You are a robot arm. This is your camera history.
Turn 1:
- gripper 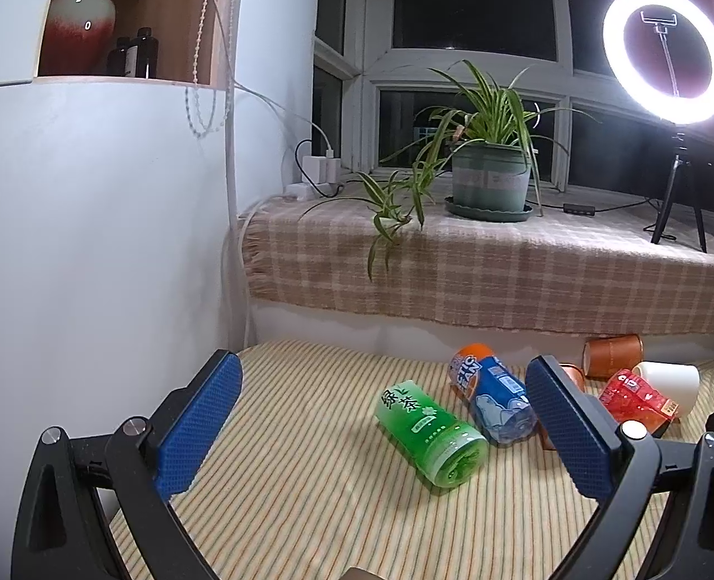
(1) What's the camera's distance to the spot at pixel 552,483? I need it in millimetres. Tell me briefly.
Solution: Somewhere near 267 mm.
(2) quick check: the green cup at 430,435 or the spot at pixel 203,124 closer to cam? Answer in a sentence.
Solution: That would be the green cup at 430,435.
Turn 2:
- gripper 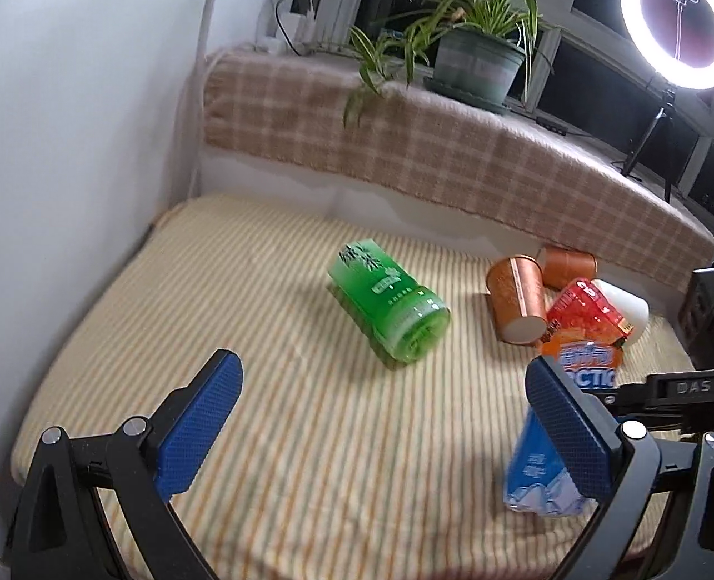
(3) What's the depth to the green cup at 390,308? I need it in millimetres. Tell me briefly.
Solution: 280 mm from the camera.
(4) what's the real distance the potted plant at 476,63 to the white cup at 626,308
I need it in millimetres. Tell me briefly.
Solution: Roughly 402 mm.
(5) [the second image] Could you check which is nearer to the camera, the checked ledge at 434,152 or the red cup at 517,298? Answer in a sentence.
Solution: The closer one is the red cup.
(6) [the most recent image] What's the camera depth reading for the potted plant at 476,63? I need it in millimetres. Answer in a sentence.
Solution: The depth is 391 mm.
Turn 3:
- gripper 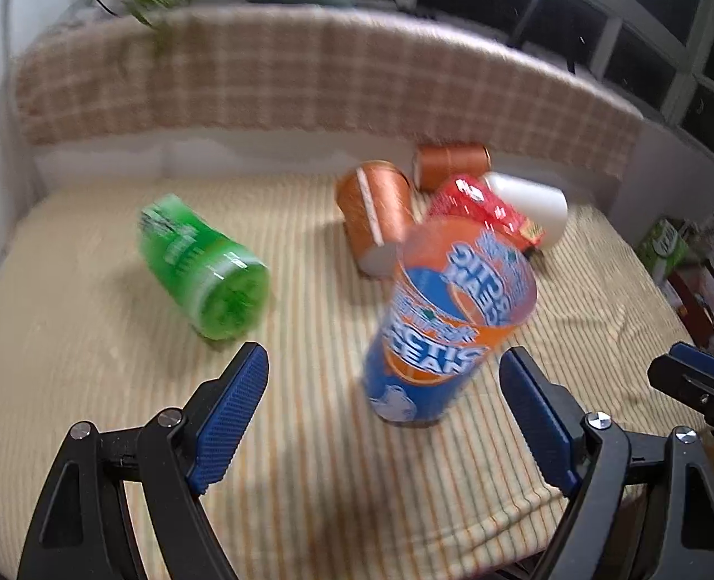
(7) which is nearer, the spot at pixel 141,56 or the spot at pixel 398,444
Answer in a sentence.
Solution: The nearer one is the spot at pixel 398,444.
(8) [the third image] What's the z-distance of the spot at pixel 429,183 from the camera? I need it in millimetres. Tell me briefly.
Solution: Estimated at 385 mm.
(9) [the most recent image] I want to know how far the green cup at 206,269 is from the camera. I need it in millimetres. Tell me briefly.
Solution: About 198 mm from the camera.
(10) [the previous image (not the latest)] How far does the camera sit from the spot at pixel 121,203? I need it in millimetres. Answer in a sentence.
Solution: It's roughly 333 mm from the lens.
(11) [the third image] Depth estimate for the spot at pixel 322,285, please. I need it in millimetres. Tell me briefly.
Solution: Depth: 286 mm.
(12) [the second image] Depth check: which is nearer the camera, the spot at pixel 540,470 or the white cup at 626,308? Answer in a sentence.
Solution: The spot at pixel 540,470 is in front.
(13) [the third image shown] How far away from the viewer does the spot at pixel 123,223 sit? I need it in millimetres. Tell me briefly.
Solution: Estimated at 294 mm.
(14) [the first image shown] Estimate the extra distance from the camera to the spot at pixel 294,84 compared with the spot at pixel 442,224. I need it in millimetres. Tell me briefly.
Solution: Something like 142 mm.
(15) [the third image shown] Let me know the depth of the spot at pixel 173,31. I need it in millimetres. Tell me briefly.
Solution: Close to 230 mm.
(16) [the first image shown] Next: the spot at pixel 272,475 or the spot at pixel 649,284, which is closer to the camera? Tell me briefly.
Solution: Looks like the spot at pixel 272,475.
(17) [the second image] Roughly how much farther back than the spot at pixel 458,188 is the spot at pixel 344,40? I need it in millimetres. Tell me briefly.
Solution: About 467 mm.
